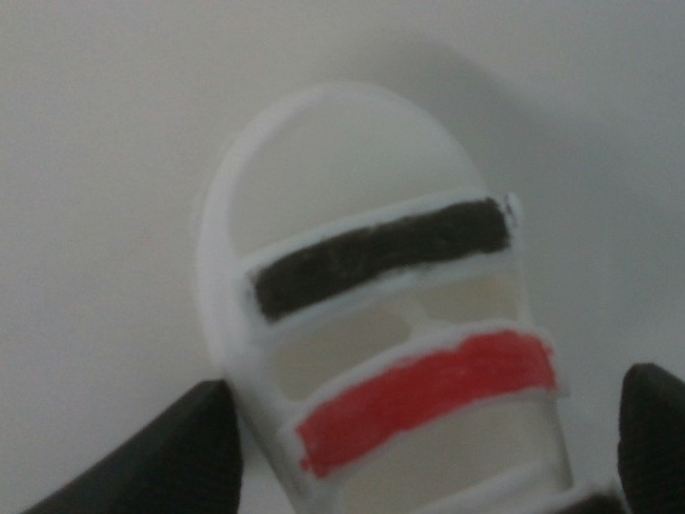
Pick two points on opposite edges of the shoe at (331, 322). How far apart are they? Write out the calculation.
Actual size: about 6.4 cm
Edges: (210, 353), (522, 276)
Apparent size = sqrt((522 - 210)^2 + (353 - 276)^2) = 321 px
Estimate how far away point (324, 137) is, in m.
0.118
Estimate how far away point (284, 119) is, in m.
0.118
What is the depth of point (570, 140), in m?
0.139
